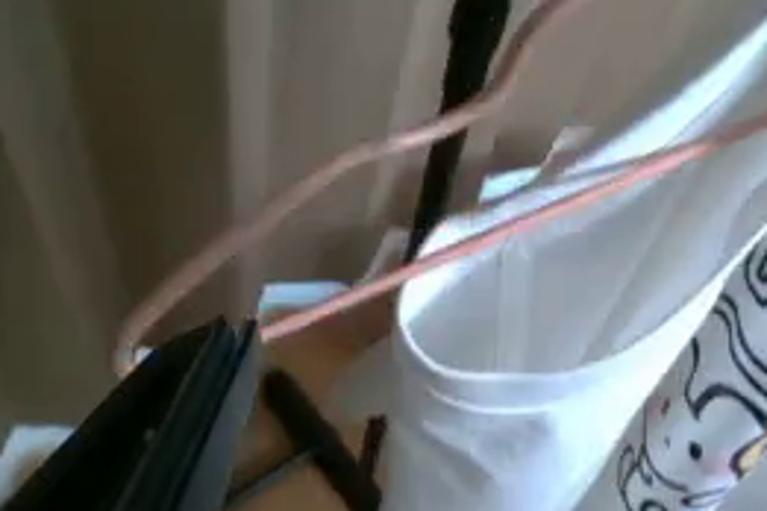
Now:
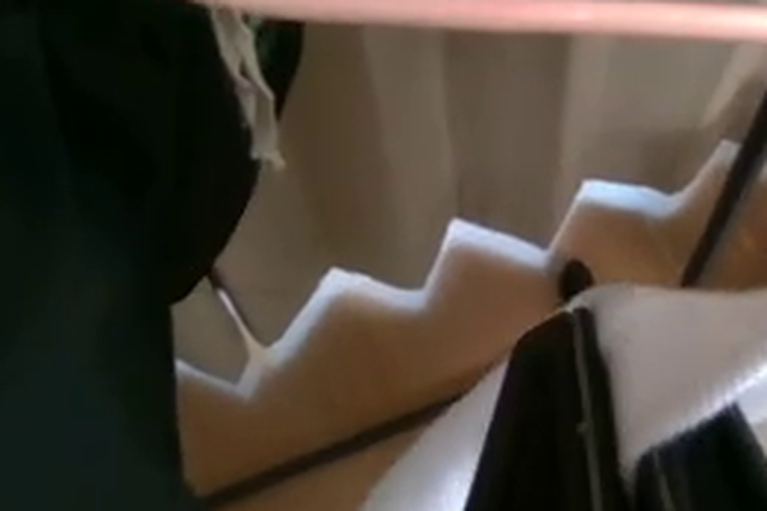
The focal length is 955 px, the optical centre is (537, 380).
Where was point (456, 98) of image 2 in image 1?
[119, 225]
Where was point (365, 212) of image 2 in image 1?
[41, 357]
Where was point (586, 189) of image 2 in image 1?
[268, 294]
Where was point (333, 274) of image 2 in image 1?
[18, 432]
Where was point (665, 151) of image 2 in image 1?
[338, 244]
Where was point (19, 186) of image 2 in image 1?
out of view
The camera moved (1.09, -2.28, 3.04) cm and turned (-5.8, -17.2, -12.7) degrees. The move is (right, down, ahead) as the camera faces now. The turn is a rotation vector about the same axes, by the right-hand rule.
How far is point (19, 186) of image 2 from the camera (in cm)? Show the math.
In image 1: out of view, so can't triangulate
Depth ≈ 25.8 cm
